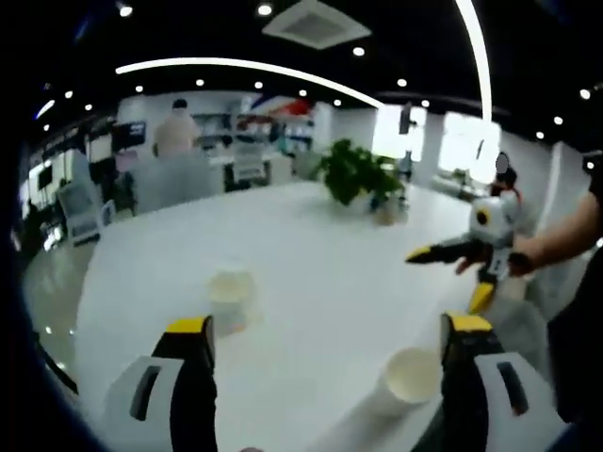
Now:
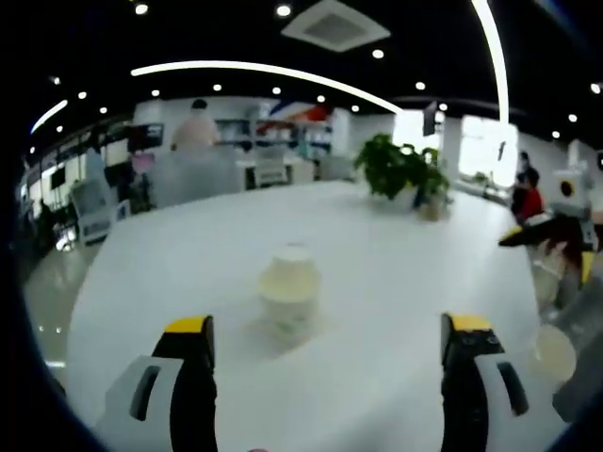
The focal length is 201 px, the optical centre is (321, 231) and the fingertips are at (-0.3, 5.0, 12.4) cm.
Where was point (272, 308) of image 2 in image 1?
[222, 310]
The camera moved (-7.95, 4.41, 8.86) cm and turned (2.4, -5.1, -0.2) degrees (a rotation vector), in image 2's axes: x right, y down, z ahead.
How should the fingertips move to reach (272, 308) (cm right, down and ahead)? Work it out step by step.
Same point in image 1: (222, 310)
Lens distortion: too large to triangulate
Depth by eye ≈ 19.2 cm
Right of the camera ≈ -5.0 cm
Down from the camera ≈ 7.9 cm
Offset = (right, down, depth) - fingertips = (-5.0, 7.9, 19.2) - (-0.3, 5.0, 12.4) = (-4.7, 2.9, 6.8) cm
Is that point where the fingertips would close? no
